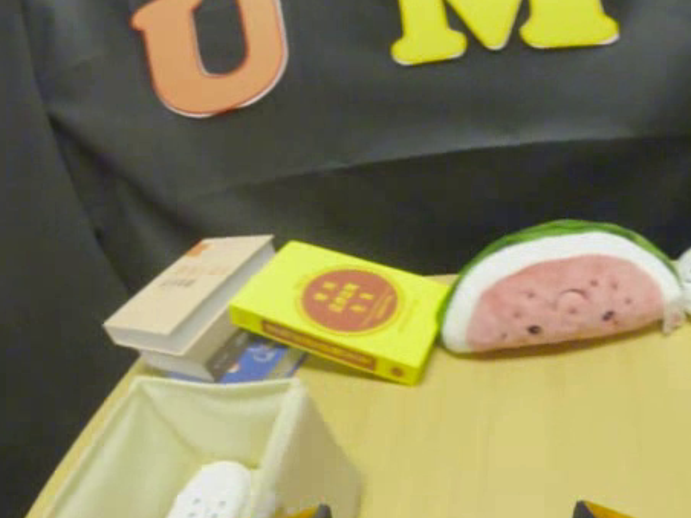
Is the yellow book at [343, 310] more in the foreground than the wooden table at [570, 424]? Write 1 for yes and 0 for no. 0
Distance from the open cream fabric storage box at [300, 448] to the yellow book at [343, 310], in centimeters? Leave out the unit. 28.2
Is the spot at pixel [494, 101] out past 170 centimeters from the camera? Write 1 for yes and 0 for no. 0
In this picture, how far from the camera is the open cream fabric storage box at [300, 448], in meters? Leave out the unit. 0.351
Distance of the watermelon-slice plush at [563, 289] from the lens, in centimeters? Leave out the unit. 51.1
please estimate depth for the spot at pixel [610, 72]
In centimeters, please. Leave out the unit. 63.6
